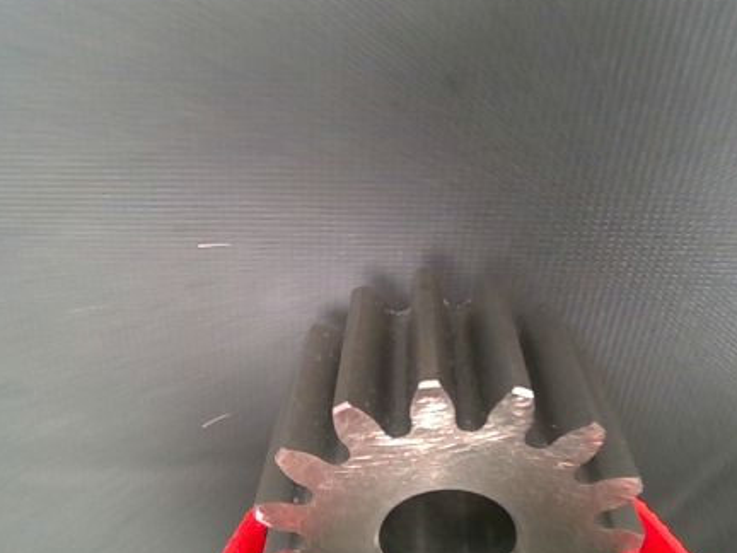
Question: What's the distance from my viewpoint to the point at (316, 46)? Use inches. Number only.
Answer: 3.0

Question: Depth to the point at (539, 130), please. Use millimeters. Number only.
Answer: 81

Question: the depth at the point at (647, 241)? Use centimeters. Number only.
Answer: 8.6

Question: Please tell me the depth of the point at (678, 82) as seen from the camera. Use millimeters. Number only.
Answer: 78

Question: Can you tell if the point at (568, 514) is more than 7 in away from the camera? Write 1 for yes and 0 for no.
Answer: 0

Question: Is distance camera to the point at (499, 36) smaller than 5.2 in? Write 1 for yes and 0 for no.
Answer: 1

